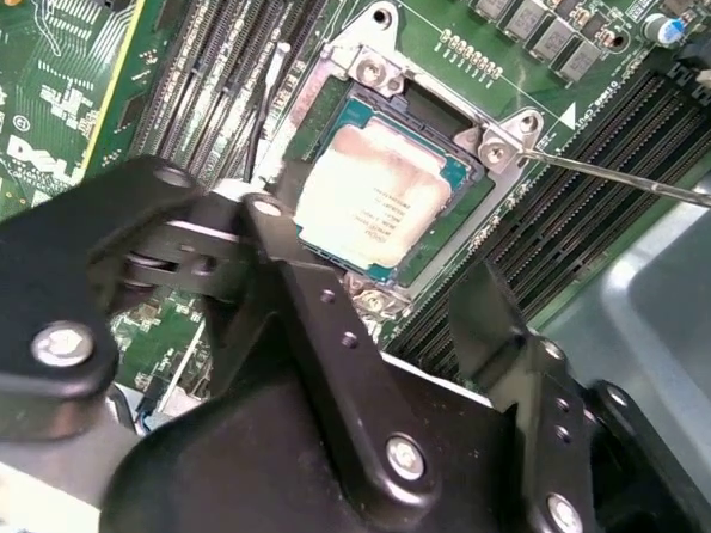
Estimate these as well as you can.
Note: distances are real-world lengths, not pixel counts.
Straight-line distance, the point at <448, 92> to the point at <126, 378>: 18.3 cm.
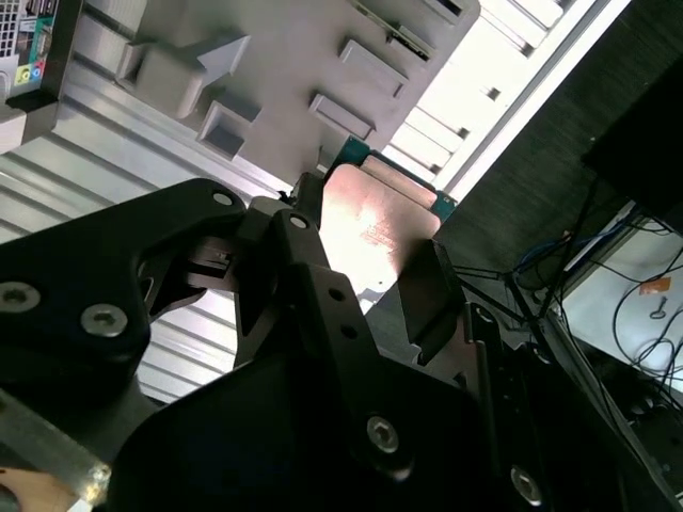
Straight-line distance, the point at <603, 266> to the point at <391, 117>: 118.4 cm.
